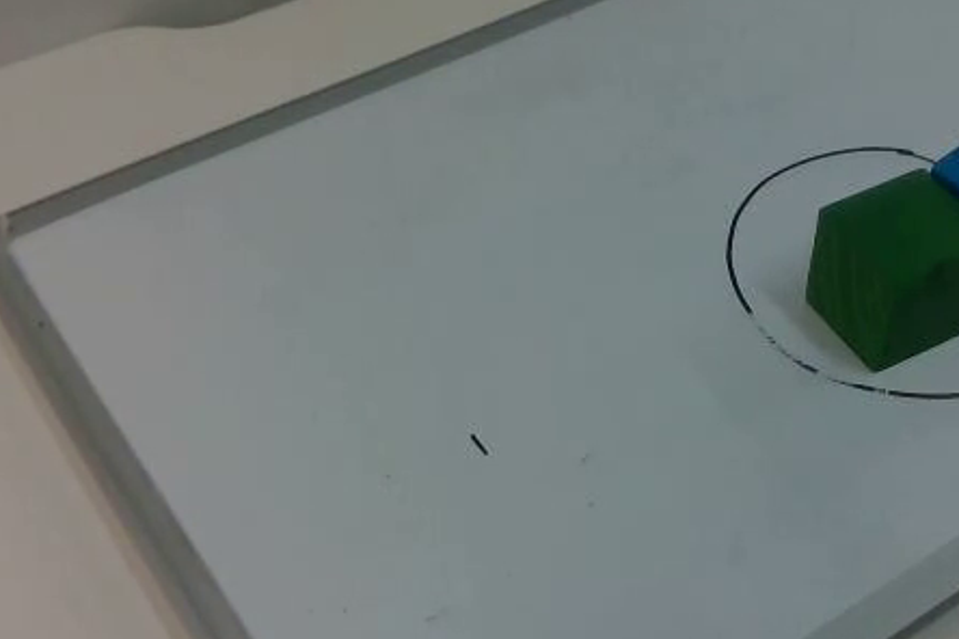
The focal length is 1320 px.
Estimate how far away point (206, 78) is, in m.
0.660
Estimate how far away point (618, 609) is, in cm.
45.1
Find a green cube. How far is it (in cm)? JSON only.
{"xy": [906, 257], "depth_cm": 48.7}
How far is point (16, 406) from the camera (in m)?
0.519
